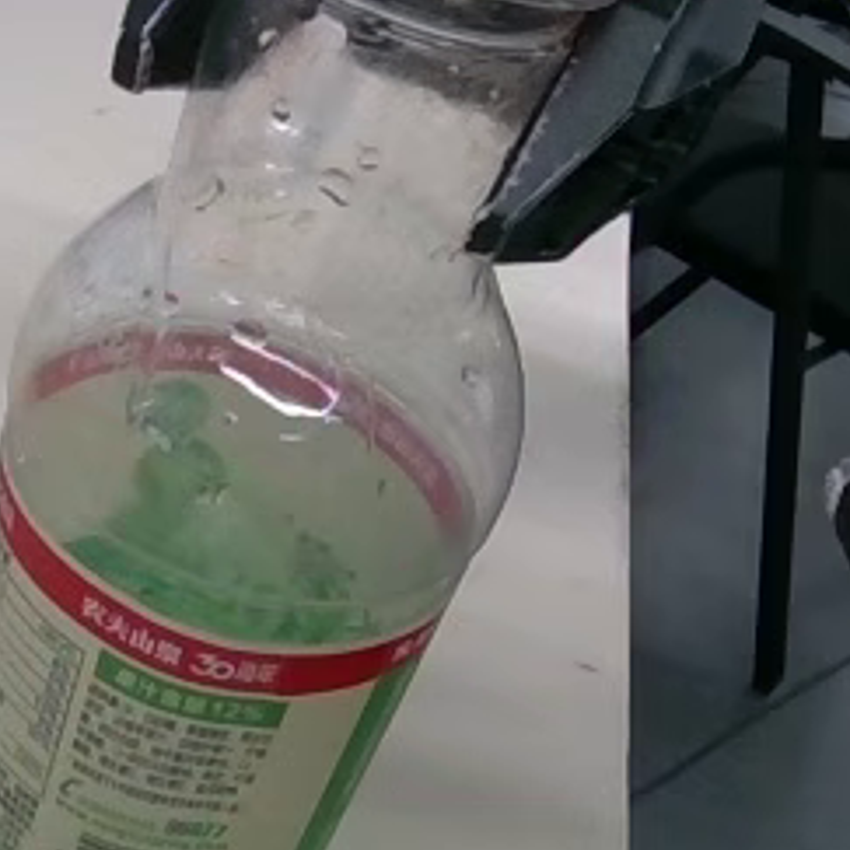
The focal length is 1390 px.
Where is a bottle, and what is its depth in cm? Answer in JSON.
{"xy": [257, 456], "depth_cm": 15.4}
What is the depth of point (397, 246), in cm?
14.6
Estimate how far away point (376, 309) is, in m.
0.150
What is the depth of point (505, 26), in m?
0.132
